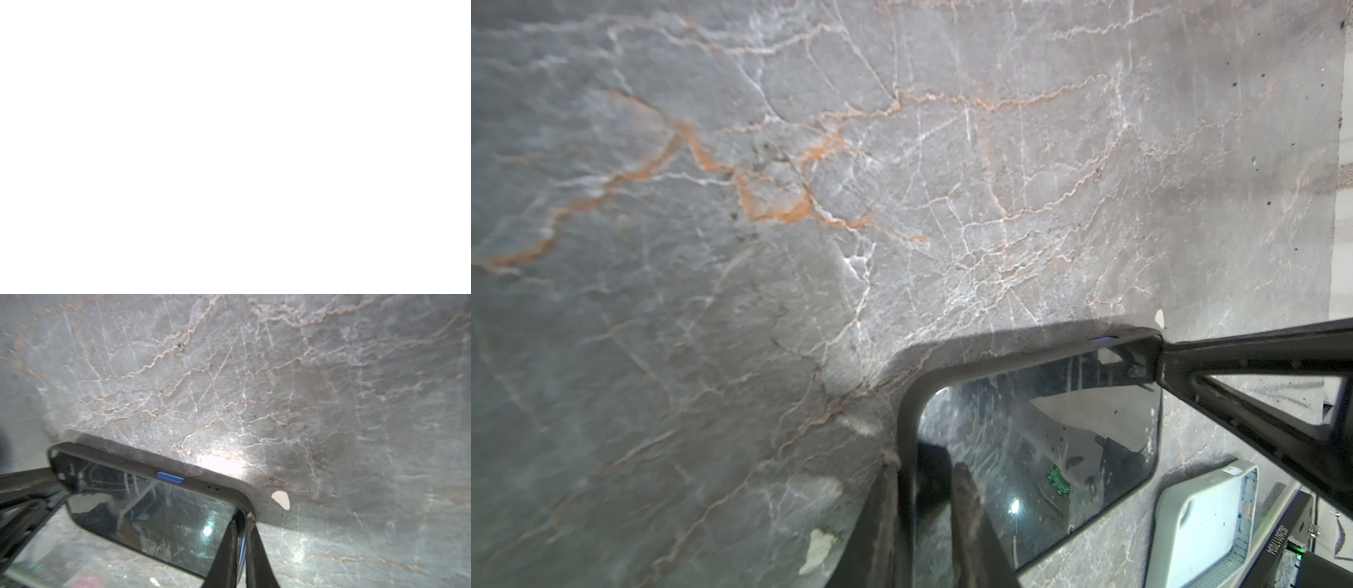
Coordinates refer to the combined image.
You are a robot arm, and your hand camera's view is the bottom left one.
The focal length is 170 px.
Q: What side-to-side motion aligns the claw with the phone @ (158, 523)?
A: 5.8 centimetres to the left.
Q: Looking down the gripper's axis, how far ahead of the tips is the phone @ (158, 523)?
A: Approximately 1.7 centimetres.
